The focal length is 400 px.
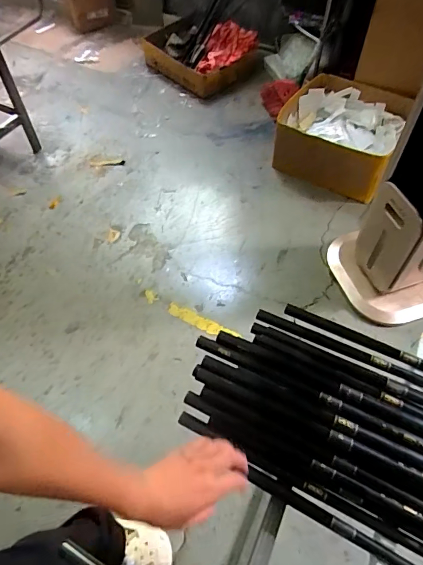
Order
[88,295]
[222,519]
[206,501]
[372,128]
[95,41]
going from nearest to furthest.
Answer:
1. [206,501]
2. [222,519]
3. [88,295]
4. [372,128]
5. [95,41]

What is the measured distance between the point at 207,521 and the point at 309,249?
0.88m

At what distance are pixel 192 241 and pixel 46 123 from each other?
3.055ft

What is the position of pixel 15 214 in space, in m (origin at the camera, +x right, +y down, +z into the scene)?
(-0.753, -0.262, 1.528)

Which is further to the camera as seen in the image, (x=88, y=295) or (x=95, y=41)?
(x=95, y=41)

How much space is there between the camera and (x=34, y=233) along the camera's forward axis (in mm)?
1484

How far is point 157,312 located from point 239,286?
280 mm

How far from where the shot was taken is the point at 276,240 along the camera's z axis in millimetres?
1421

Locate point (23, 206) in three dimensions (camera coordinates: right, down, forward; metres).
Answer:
(-0.743, -0.299, 1.567)

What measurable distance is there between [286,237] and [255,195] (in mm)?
237

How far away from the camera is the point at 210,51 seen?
181.7cm

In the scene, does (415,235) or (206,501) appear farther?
(415,235)

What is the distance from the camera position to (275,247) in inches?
55.38

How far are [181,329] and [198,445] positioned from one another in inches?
28.85

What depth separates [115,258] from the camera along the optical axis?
1.40 metres

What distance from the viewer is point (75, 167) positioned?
1671 mm

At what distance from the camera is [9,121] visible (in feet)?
5.20

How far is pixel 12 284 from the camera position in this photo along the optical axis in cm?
133.7

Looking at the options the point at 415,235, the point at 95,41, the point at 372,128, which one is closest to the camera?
the point at 415,235

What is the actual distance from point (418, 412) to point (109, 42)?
91.29 inches

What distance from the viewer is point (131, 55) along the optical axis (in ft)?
6.60

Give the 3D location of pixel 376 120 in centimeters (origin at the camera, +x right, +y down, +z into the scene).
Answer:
(64.4, -63.2, 155.2)

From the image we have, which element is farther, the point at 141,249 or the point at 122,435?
the point at 141,249
